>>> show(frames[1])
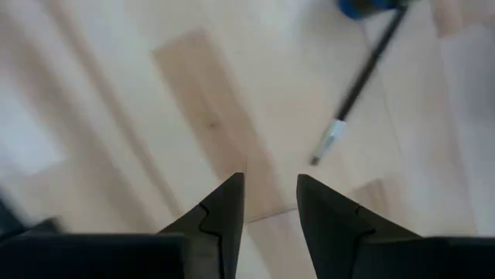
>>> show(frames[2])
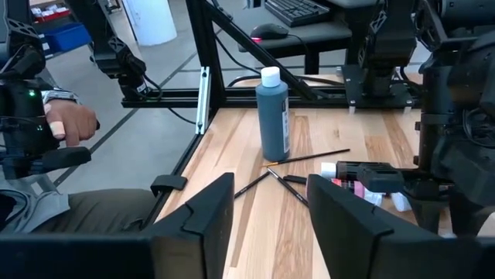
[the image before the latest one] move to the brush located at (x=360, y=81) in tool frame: 2.6 in right / 1.3 in up / 3.1 in forward.
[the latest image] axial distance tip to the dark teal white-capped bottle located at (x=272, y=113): 11.0 in.
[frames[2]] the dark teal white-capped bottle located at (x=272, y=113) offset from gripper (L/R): 1.1 in right.
